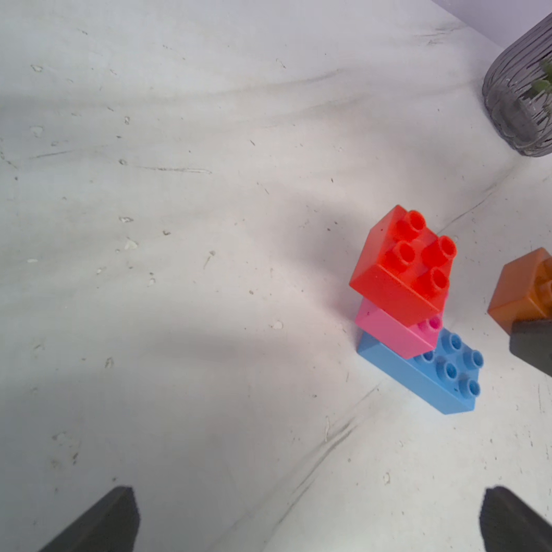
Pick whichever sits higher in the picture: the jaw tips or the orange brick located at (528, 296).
the orange brick located at (528, 296)
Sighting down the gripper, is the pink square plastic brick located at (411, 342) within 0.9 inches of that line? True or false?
false
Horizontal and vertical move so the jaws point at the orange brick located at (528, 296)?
right: 3.3 inches and up: 1.2 inches
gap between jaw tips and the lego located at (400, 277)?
3.0 inches
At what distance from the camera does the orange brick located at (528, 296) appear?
5.4 inches
